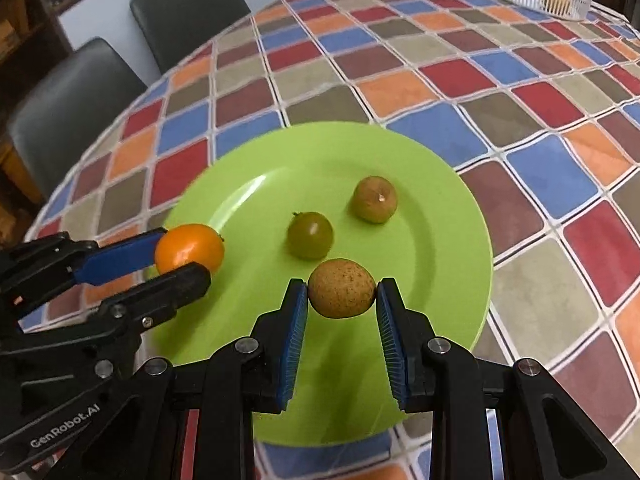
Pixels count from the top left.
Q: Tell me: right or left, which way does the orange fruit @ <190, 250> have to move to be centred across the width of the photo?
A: Right.
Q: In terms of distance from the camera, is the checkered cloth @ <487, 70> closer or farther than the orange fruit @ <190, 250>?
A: Farther.
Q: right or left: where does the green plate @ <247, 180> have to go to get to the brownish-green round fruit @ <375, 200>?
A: Right.
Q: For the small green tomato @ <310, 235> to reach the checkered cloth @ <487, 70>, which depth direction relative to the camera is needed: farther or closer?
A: Farther.
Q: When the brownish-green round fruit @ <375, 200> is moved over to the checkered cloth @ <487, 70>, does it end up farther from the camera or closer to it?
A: Farther.
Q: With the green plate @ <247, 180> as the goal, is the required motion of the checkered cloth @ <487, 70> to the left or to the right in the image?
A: Left.
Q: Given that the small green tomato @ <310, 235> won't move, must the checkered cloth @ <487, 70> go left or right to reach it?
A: Left.
